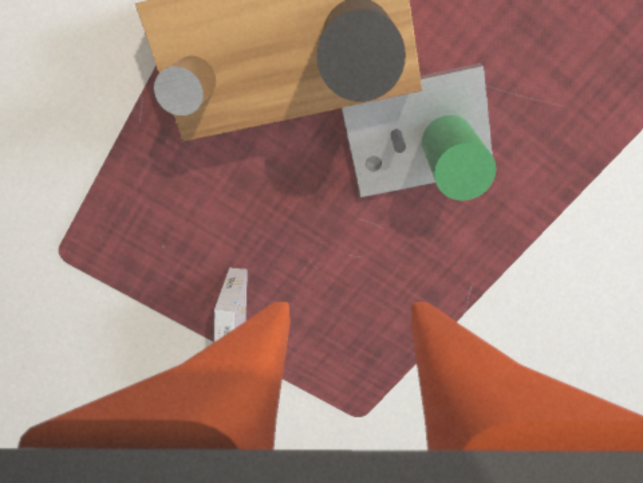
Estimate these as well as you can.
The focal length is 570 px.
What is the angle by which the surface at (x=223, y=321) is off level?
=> 1°
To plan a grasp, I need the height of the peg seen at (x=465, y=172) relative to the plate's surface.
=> 0.054 m
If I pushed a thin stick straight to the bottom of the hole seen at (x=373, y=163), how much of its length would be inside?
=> 0.009 m
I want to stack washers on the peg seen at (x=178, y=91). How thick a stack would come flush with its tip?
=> 0.031 m
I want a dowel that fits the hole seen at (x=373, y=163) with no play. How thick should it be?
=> 0.010 m
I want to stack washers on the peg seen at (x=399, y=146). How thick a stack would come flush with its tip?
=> 0.024 m
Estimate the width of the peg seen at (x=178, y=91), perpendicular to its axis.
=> 0.023 m
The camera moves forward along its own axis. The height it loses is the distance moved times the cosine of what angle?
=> 27°
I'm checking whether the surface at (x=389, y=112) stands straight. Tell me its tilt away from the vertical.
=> 90°
